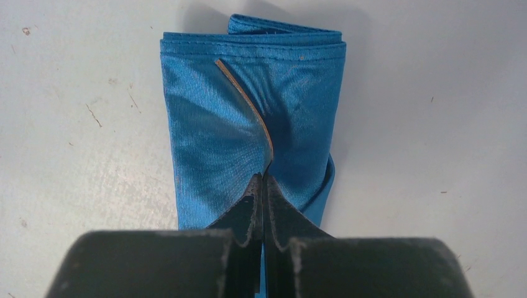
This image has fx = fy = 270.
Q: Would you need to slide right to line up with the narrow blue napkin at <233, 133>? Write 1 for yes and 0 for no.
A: 0
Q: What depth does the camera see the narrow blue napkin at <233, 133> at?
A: Roughly 0.149 metres from the viewpoint.
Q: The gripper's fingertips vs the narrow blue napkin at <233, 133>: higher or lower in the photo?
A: The gripper's fingertips are lower in the photo.
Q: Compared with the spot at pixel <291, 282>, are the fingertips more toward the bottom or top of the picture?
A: The fingertips are closer to the top edge than the spot at pixel <291, 282>.
